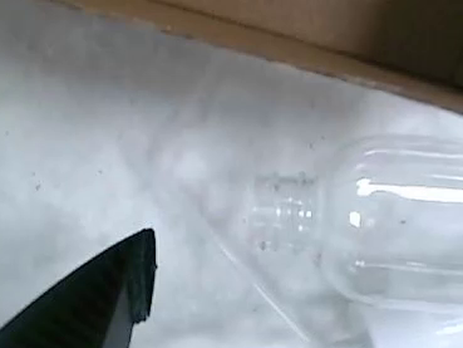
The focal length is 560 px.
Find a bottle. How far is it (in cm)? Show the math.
Pixel: (418, 222)
Endpoints: (415, 307), (424, 138)
Size in the image = sqrt((424 - 415)^2 + (307 - 138)^2) = 169 px
Physical size: about 4.9 cm
Distance from the camera = focal length * physical size / size in the image = 560 * 4.9 / 169 = 16.2 cm
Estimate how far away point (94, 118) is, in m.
0.16
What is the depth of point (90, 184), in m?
0.16
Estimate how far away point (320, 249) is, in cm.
16.2
